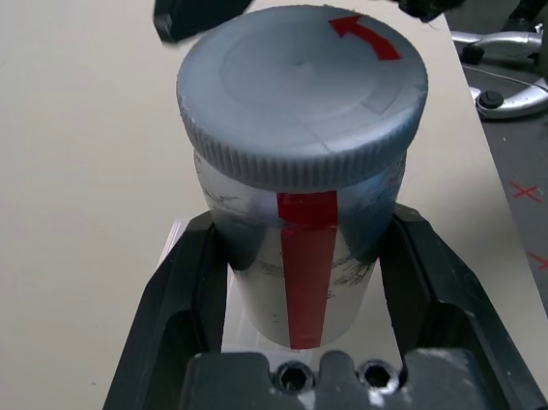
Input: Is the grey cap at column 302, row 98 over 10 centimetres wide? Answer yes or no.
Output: No.
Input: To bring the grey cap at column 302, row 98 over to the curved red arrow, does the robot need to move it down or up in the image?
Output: up
